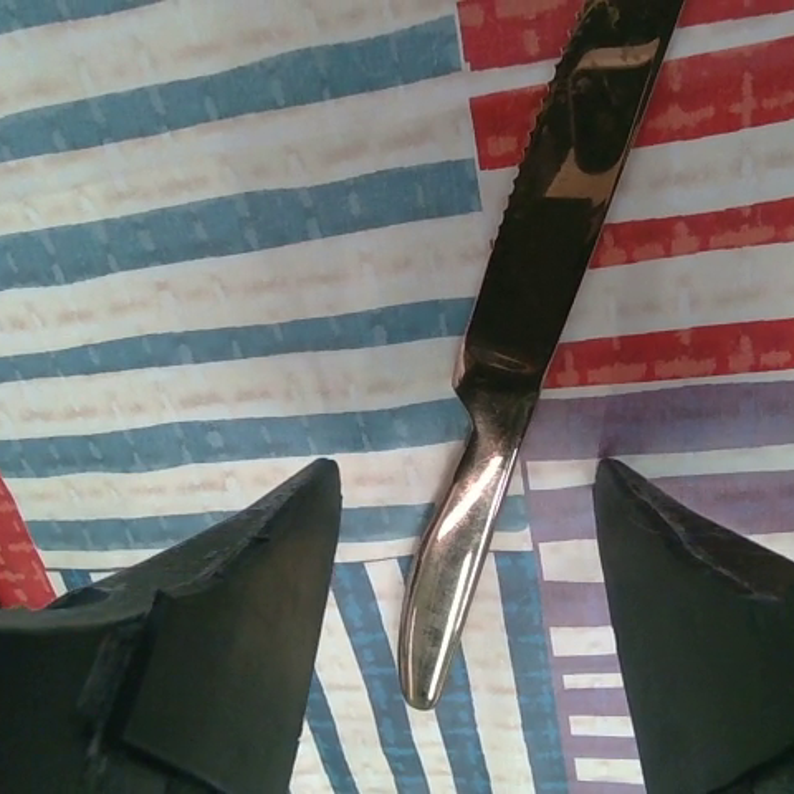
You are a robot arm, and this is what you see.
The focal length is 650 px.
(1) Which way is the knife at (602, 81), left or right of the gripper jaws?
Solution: right
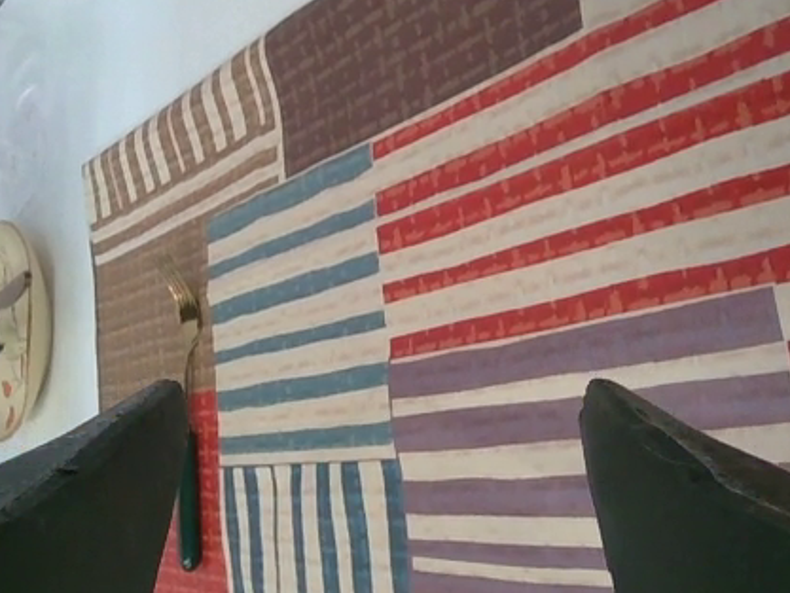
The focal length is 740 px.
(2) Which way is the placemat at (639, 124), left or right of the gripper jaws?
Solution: right
